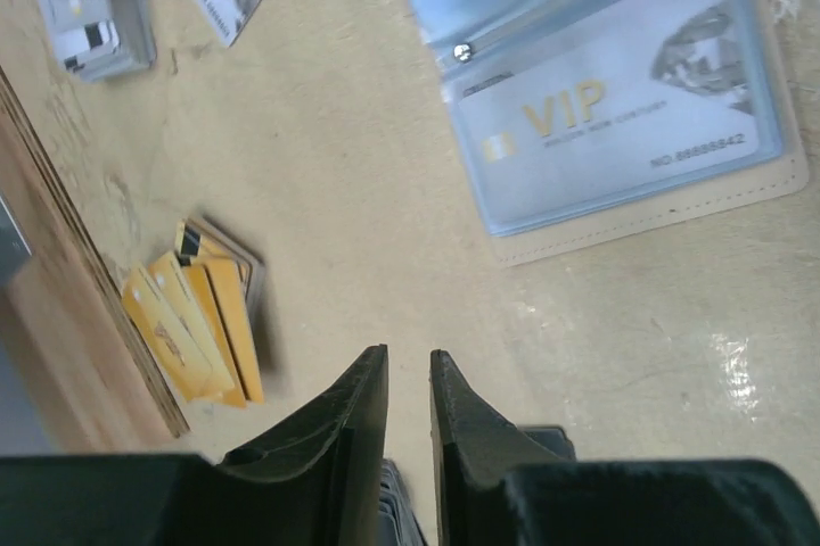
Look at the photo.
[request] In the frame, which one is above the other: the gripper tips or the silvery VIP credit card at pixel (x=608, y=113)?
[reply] the silvery VIP credit card at pixel (x=608, y=113)
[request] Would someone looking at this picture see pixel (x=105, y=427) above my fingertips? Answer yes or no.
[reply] no
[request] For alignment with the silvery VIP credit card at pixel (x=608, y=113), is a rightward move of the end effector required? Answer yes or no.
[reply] yes
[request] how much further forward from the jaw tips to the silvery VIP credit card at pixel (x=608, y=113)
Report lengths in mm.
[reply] 67 millimeters
